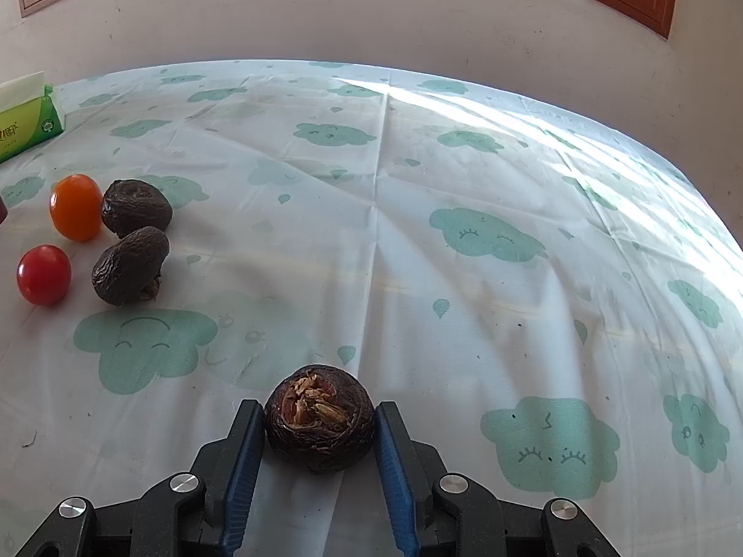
<question>Tell me the width of the dark wrinkled fruit seen at (x=319, y=426) in the real world.</question>
<answer>0.033 m</answer>
<question>Which is the far one, the orange tomato seen at (x=76, y=206) or the desk seen at (x=438, y=205)?</question>
<answer>the desk</answer>
<question>Find the distance between the red tomato seen at (x=44, y=274) and the camera.</question>
<answer>0.147 m</answer>
<question>How far does the dark wrinkled fruit seen at (x=319, y=426) lie from the point of view of this shot?</question>
<answer>0.106 m</answer>
